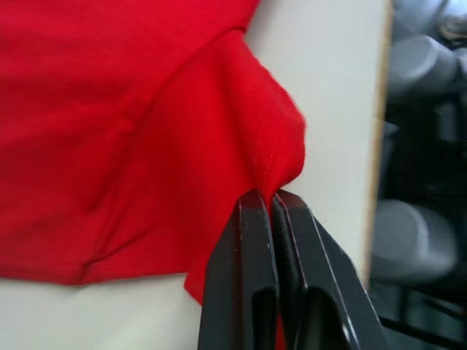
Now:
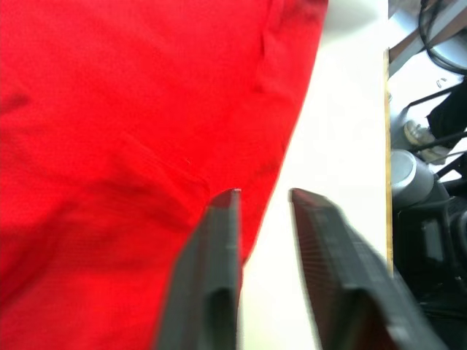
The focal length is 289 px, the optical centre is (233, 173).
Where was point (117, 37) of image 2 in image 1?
out of view
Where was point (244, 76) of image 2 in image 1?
out of view
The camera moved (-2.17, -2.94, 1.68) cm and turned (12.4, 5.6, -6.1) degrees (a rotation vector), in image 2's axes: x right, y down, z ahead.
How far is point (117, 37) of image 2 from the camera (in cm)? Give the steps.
Match in image 1: out of view, so can't triangulate
Depth by eye ~ 17.6 cm
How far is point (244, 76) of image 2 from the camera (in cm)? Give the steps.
Match in image 1: out of view, so can't triangulate
Depth by eye ~ 19.1 cm
